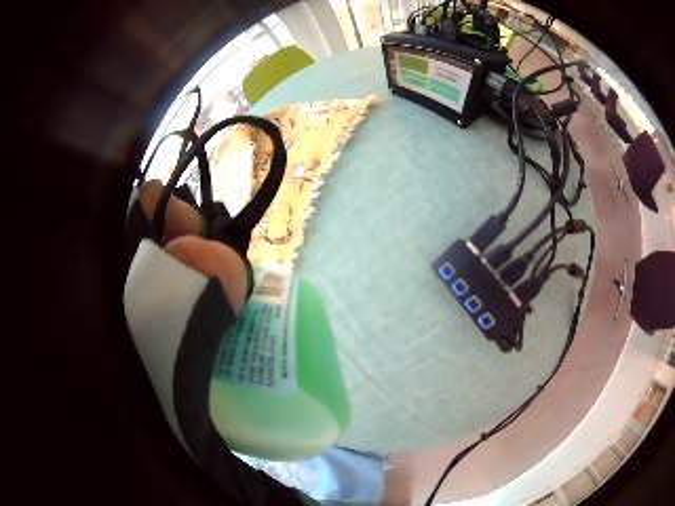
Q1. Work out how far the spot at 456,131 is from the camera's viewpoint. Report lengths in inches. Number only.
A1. 6.6

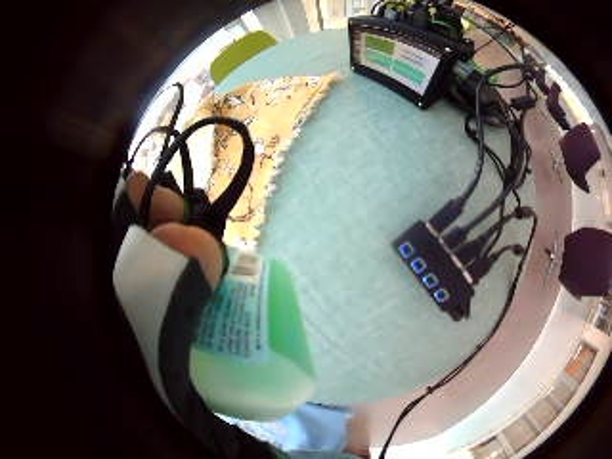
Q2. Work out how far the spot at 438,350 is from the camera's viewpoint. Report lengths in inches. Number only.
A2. 6.4

